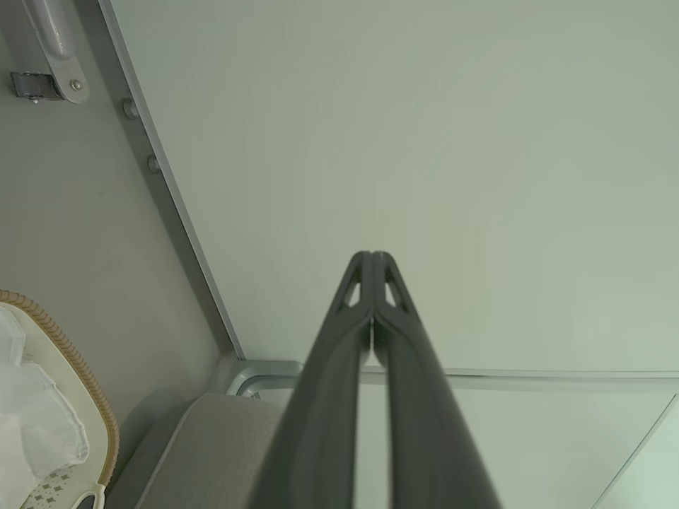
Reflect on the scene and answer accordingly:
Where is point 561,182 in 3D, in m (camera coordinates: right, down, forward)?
(0.378, -0.123, 0.553)

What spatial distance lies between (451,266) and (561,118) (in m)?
0.327

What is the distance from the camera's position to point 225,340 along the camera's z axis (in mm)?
1021

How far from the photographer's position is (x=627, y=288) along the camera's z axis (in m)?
0.642

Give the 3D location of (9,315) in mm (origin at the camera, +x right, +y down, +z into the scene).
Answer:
(-330, 62, 351)

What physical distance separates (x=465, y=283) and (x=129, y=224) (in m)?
0.682

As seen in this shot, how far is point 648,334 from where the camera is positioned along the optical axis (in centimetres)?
70.2

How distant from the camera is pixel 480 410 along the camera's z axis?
0.928m

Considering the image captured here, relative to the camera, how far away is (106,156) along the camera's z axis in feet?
2.048

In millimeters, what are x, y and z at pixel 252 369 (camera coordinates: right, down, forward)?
(-238, 319, 984)

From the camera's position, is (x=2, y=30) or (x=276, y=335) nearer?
(x=2, y=30)

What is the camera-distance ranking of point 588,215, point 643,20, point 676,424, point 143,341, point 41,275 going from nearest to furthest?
point 643,20, point 41,275, point 588,215, point 143,341, point 676,424

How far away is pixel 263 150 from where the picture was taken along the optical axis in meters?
0.620

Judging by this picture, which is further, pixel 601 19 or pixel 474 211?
pixel 474 211

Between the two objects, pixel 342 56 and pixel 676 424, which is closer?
pixel 342 56

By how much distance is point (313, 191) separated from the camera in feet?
2.136

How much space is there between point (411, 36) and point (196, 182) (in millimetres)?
465

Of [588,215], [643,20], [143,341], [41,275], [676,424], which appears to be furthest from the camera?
[676,424]

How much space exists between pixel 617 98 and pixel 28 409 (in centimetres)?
89.3

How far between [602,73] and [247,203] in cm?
62.6

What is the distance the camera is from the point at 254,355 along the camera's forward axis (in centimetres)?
95.5

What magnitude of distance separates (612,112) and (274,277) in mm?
691

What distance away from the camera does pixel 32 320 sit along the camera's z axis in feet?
1.208
